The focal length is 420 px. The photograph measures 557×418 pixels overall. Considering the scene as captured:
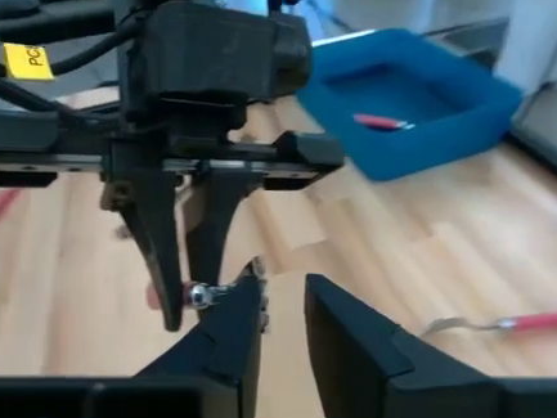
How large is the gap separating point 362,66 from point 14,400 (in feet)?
2.20

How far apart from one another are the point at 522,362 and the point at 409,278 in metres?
0.10

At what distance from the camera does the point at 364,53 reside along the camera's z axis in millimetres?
636

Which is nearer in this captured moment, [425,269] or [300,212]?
[425,269]

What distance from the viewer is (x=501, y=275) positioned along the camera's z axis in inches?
14.41

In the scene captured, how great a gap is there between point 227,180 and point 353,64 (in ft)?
1.65

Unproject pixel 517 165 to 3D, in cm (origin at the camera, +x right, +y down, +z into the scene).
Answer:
(26.3, -4.8, 47.8)

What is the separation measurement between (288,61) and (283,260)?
0.796 ft

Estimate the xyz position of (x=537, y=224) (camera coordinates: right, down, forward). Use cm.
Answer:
(24.4, 1.5, 40.8)

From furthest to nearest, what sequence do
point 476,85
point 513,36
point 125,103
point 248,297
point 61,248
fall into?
1. point 513,36
2. point 476,85
3. point 61,248
4. point 125,103
5. point 248,297

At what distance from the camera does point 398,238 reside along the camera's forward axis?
1.335 feet

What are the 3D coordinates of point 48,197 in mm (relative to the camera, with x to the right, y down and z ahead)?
(-287, -14, 497)

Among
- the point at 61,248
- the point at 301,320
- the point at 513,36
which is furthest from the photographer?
the point at 513,36

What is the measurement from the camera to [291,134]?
0.716 feet

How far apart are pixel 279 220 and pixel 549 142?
312 millimetres

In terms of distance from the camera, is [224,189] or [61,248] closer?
[224,189]

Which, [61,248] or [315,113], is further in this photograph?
[315,113]

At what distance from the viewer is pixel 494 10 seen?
9.989 feet

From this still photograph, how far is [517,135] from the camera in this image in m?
0.49

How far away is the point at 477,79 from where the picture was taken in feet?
1.69

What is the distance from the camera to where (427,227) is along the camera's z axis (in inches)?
16.38

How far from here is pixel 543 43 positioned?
2072 mm

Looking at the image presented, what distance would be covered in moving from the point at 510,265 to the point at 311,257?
0.562ft
